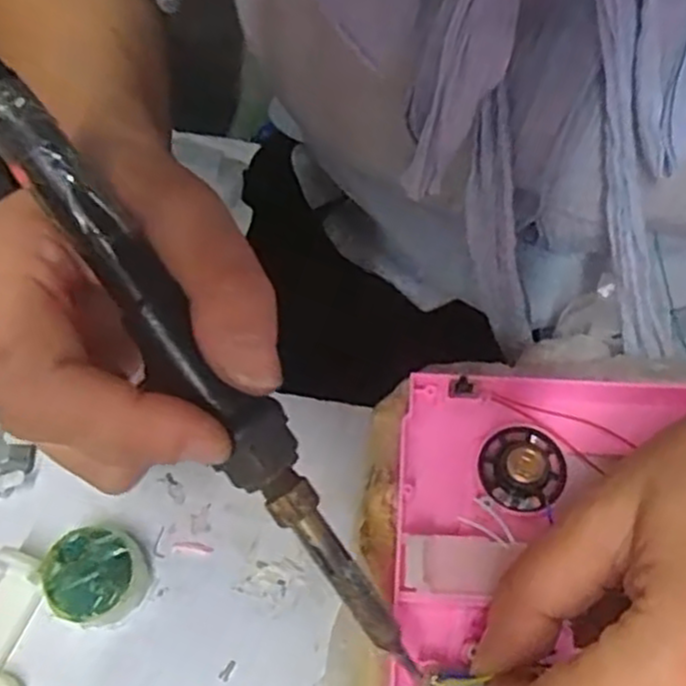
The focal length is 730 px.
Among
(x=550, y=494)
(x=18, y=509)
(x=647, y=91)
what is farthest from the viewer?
(x=18, y=509)

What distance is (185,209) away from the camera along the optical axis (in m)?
0.191

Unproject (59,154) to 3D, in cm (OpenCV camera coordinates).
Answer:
(-6.7, -4.5, 17.9)

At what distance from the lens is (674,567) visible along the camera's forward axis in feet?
0.470

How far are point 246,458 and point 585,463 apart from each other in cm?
12.1

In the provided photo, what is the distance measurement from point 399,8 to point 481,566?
6.53 inches

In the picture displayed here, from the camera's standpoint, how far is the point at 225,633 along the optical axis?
0.257 meters

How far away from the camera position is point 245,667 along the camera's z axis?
0.823 feet

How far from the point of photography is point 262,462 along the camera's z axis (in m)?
0.180

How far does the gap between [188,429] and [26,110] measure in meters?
0.085

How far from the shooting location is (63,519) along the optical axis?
0.283 metres

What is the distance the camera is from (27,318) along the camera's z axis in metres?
0.163

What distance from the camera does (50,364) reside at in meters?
0.159

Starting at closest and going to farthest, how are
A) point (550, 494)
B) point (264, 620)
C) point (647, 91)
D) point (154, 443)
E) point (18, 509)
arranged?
point (154, 443) < point (647, 91) < point (550, 494) < point (264, 620) < point (18, 509)

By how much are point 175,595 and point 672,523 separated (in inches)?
7.15

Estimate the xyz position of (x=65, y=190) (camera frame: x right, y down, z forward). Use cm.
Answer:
(-6.7, -3.7, 18.1)

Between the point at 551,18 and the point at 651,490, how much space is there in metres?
0.143

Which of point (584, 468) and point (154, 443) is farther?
point (584, 468)

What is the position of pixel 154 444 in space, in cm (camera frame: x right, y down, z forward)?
(-4.2, 2.3, 16.5)

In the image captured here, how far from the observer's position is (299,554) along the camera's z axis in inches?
10.54

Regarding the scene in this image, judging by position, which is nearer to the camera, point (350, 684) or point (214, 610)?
point (350, 684)

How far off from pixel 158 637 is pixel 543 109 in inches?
8.69
